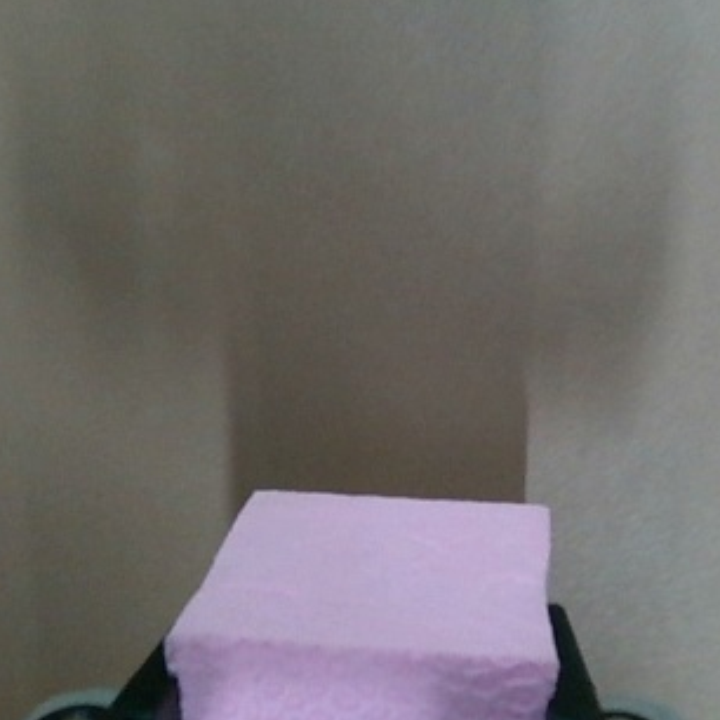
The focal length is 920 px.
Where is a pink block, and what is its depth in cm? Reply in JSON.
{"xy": [361, 652], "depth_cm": 12.3}
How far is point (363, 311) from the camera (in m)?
0.208
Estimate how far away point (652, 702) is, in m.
0.216
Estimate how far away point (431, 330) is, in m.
0.208
